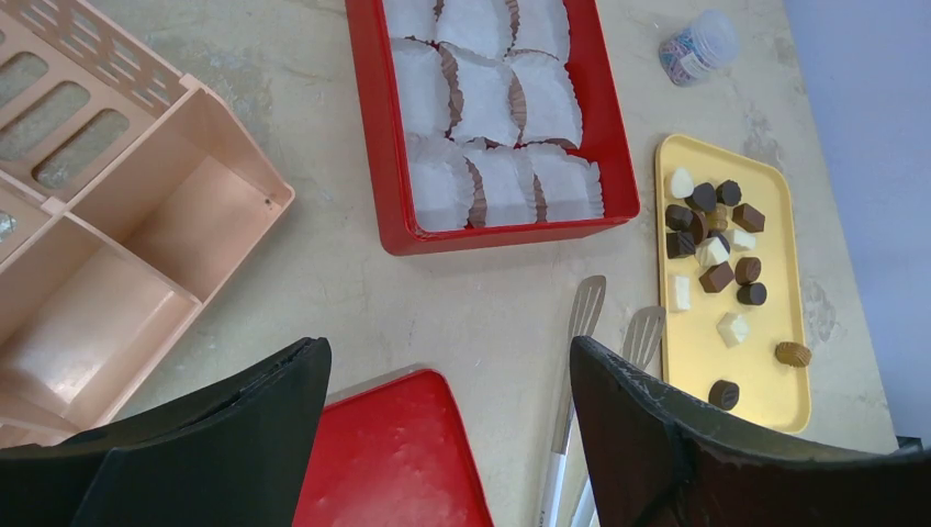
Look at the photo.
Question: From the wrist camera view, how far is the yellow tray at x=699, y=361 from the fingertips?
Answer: The fingertips are 406 mm from the yellow tray.

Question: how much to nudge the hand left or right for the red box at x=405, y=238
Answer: Probably 36 mm to the left.

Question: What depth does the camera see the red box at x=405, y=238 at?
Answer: Roughly 308 mm.

